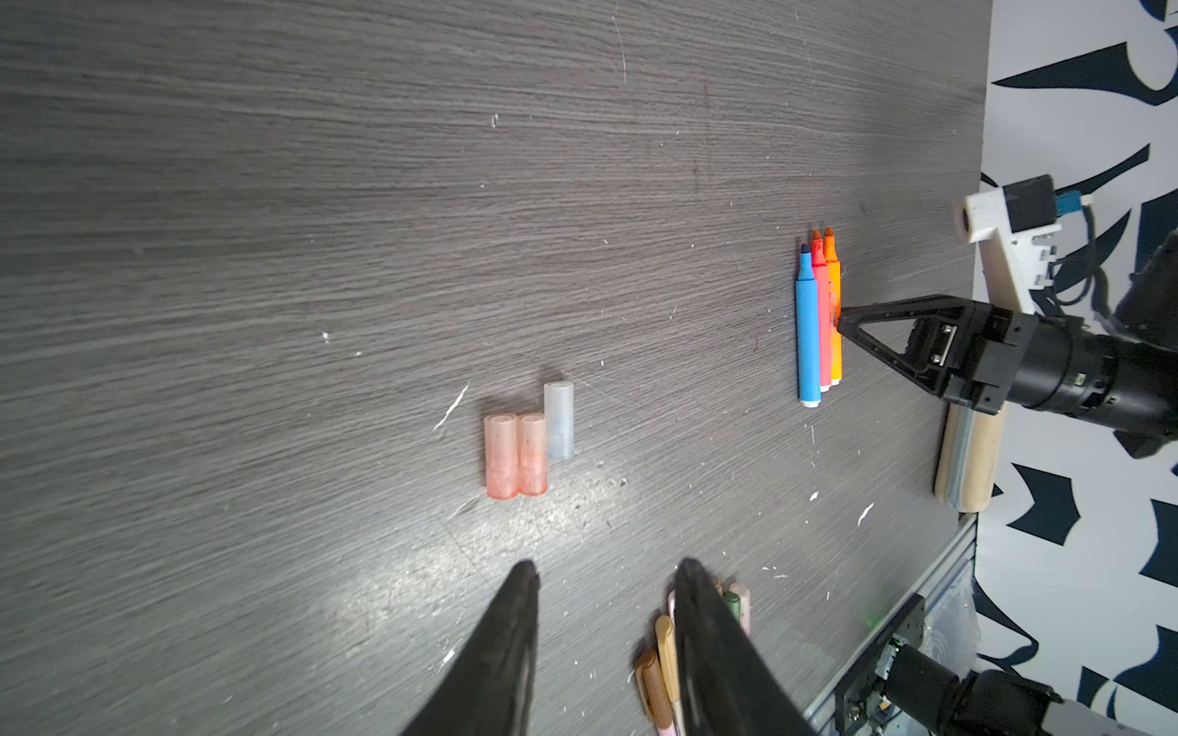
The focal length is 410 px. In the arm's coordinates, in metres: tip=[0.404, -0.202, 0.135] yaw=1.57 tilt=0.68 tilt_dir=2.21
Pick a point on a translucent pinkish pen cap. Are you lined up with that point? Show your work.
Translucent pinkish pen cap: at (500, 433)
Spot straight below the gripper: (460, 449)
Offset right in the picture ≈ 0.015 m
Offset up in the picture ≈ 0.008 m
Picture right, in the arm's axes = (cos(yaw), sin(yaw)) = (cos(1.57), sin(1.57)) = (0.001, 1.000)
Picture up, in the arm's axes = (-sin(yaw), cos(yaw)) = (-1.000, 0.001)
Move = offset right × picture right + offset up × picture up = 0.015 × (0.001, 1.000) + 0.008 × (-1.000, 0.001) = (-0.008, 0.015) m
Goal = tip + move = (0.404, -0.202) + (-0.008, 0.015) = (0.396, -0.187) m
Length of the move = √((-0.008)² + 0.015²) = 0.017 m
Lined up (within 0.02 m)? 0.017 < 0.02, so yes
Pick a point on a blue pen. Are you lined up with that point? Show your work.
Blue pen: at (807, 287)
Spot straight below the gripper: (460, 449)
Offset right in the picture ≈ 0.261 m
Offset up in the picture ≈ 0.078 m
Picture right, in the arm's axes = (cos(yaw), sin(yaw)) = (cos(1.57), sin(1.57)) = (0.001, 1.000)
Picture up, in the arm's axes = (-sin(yaw), cos(yaw)) = (-1.000, 0.001)
Move = offset right × picture right + offset up × picture up = 0.261 × (0.001, 1.000) + 0.078 × (-1.000, 0.001) = (-0.078, 0.261) m
Goal = tip + move = (0.404, -0.202) + (-0.078, 0.261) = (0.326, 0.059) m
Length of the move = √((-0.078)² + 0.261²) = 0.272 m
Lined up (within 0.02 m)? 0.272 ≥ 0.02, so no
